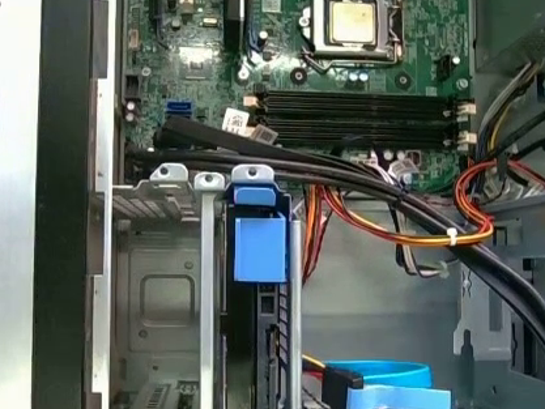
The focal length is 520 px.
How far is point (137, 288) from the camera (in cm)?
35.8
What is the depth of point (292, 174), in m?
0.285
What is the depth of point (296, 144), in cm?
35.2
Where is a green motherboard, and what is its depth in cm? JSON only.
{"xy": [177, 56], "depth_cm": 35.3}
